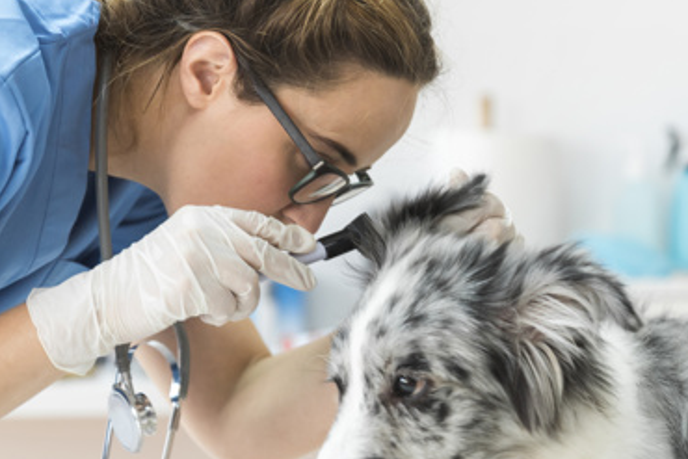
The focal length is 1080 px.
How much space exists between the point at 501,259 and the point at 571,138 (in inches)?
107

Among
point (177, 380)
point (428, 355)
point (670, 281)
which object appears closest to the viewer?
point (428, 355)

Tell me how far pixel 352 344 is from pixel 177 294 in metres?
0.24

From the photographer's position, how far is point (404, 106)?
1.64 m

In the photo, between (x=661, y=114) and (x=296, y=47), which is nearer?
(x=296, y=47)

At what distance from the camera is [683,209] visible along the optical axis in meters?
3.83

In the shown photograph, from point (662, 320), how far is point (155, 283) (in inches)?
29.8

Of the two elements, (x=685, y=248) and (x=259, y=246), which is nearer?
(x=259, y=246)

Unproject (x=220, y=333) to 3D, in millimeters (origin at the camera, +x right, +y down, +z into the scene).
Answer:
(-229, 193, 2003)

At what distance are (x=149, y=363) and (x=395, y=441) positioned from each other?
848 mm

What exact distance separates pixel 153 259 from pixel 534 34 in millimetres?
2923

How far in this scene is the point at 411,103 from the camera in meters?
1.67

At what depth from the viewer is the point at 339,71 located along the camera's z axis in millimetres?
1563

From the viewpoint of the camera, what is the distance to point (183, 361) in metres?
1.65

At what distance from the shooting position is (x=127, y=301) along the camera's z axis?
142cm

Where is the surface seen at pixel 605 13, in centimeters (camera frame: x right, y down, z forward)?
(97, -80, 404)

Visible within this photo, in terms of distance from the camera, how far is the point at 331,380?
148 cm

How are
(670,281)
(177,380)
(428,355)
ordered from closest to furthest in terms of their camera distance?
(428,355), (177,380), (670,281)

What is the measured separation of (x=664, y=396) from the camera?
1.44 metres

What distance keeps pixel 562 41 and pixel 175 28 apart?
8.81 ft

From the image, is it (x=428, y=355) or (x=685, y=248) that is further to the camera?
(x=685, y=248)

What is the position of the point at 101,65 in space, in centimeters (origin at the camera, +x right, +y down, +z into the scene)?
(-38, -25, 168)

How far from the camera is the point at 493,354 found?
4.56ft
